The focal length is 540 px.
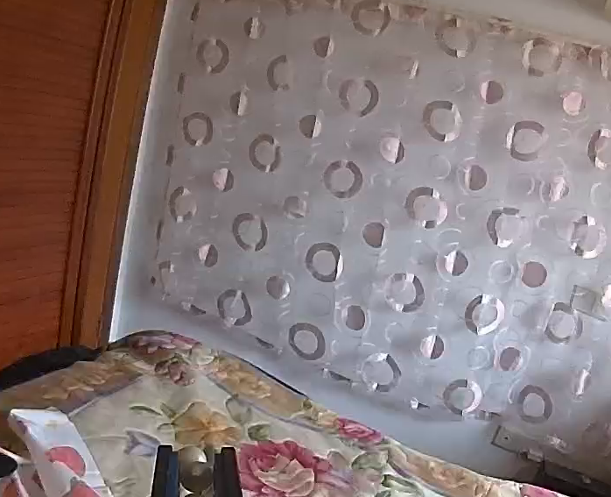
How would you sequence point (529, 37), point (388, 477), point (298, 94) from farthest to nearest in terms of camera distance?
1. point (298, 94)
2. point (529, 37)
3. point (388, 477)

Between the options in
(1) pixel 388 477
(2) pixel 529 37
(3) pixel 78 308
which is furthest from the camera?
(2) pixel 529 37

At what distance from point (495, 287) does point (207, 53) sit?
1.462m

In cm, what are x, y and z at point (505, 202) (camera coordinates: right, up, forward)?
(72.7, 18.3, 186.1)

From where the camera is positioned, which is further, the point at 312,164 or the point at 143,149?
the point at 143,149

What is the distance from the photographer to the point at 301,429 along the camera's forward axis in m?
1.271

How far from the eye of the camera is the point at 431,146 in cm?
192.6

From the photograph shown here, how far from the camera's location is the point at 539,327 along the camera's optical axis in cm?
184.9

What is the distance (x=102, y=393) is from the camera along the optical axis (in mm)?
1097

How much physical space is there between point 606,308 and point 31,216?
1857mm

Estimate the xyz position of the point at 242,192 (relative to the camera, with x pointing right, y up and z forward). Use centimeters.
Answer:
(-24.7, 22.7, 216.2)

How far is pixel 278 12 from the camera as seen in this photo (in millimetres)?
2047

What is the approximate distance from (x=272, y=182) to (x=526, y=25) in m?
1.183

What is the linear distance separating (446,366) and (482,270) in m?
0.385

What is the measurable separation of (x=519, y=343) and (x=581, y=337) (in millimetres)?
247

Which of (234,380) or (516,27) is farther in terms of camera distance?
(516,27)

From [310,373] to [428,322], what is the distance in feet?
1.721

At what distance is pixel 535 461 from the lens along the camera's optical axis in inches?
72.91

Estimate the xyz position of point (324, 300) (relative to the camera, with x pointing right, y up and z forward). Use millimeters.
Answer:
(74, -199, 2098)

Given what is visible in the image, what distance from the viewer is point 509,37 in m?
1.798

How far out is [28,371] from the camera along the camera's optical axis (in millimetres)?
1116

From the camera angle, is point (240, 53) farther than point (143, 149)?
No

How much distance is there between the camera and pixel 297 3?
2022 mm
